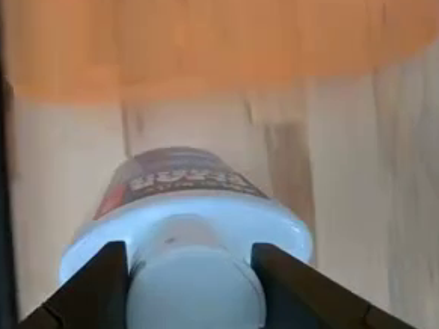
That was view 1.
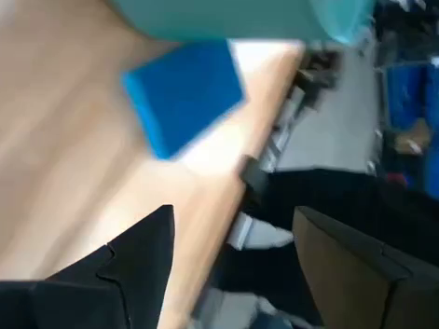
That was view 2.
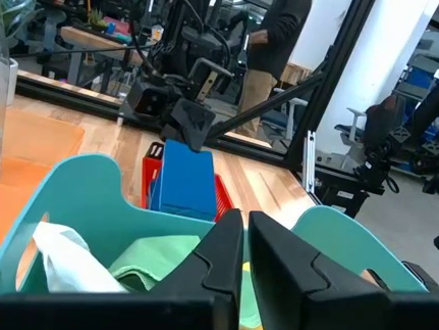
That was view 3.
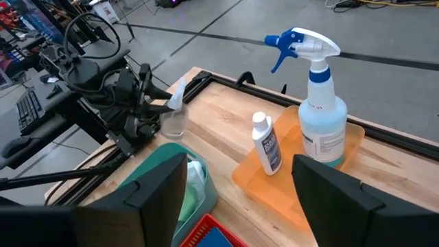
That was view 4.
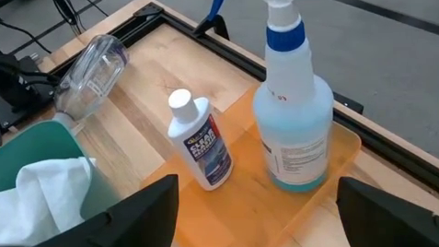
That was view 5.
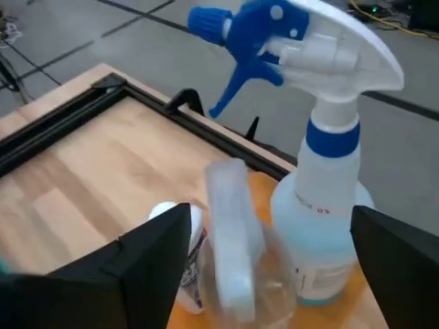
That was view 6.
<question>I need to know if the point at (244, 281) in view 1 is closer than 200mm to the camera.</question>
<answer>Yep</answer>
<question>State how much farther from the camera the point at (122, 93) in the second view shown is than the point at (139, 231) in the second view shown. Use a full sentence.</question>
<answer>From the camera, the point at (122, 93) in the second view shown is more distant than the point at (139, 231) in the second view shown by 116mm.</answer>
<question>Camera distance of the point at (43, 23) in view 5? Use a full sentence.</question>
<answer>In camera coordinates, the point at (43, 23) in view 5 has a depth of 2882mm.</answer>
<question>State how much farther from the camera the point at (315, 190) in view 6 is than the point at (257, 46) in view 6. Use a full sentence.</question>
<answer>The depth gap between the point at (257, 46) in view 6 and the farther point at (315, 190) in view 6 is 48mm.</answer>
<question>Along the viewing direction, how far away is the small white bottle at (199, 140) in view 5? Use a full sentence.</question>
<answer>The camera is separated from the small white bottle at (199, 140) in view 5 by 361mm.</answer>
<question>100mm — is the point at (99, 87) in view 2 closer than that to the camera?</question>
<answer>Nope</answer>
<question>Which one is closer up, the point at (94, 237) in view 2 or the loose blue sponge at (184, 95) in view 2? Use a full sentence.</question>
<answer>Of the two, the point at (94, 237) in view 2 and the loose blue sponge at (184, 95) in view 2, the one nearest the camera is the point at (94, 237) in view 2.</answer>
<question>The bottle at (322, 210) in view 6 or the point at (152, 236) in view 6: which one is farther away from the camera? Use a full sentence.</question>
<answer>As for the bottle at (322, 210) in view 6 and the point at (152, 236) in view 6, the farther away is the bottle at (322, 210) in view 6.</answer>
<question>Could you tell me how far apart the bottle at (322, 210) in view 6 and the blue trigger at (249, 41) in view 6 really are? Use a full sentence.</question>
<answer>In the real scene, the bottle at (322, 210) in view 6 and the blue trigger at (249, 41) in view 6 are separated by 127mm, point to point.</answer>
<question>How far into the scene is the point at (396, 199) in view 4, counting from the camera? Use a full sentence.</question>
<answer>The distance between the lens and the point at (396, 199) in view 4 is 62mm.</answer>
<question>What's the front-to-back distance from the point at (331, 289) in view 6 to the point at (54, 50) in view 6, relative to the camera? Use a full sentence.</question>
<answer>Seen from the camera, the point at (54, 50) in view 6 lies further off than the point at (331, 289) in view 6 by about 2651mm.</answer>
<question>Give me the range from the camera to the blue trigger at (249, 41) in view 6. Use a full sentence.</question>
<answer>From where the picture was taken, the blue trigger at (249, 41) in view 6 is about 147mm away.</answer>
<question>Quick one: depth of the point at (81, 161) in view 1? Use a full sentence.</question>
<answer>The distance between the lens and the point at (81, 161) in view 1 is 362mm.</answer>
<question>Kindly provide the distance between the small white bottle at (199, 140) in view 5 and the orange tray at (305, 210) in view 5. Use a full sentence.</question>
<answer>Measured in 3D, the distance from the small white bottle at (199, 140) in view 5 to the orange tray at (305, 210) in view 5 is 166mm.</answer>
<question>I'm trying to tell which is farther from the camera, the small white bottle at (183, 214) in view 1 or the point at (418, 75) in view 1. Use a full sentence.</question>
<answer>Checking the small white bottle at (183, 214) in view 1 against the point at (418, 75) in view 1, the farther from the camera turns out to be the point at (418, 75) in view 1.</answer>
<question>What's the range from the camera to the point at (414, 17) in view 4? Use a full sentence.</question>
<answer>Along the camera's viewing axis, the point at (414, 17) in view 4 is 2071mm out.</answer>
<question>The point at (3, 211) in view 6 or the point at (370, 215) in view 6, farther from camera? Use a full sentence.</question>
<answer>Of the point at (3, 211) in view 6 and the point at (370, 215) in view 6, the camera is farther from the point at (3, 211) in view 6.</answer>
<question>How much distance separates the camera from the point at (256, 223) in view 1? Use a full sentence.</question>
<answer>The camera is separated from the point at (256, 223) in view 1 by 121mm.</answer>
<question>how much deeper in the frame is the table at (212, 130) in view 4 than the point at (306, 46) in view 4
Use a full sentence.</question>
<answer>Seen from the camera, the table at (212, 130) in view 4 lies further off than the point at (306, 46) in view 4 by about 379mm.</answer>
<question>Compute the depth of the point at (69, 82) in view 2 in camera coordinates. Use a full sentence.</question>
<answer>Measured from the camera, the point at (69, 82) in view 2 is 166mm away.</answer>
